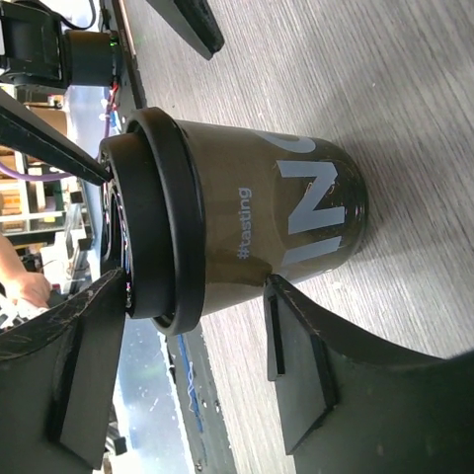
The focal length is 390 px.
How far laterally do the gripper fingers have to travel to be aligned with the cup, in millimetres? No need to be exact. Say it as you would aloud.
right by seven millimetres

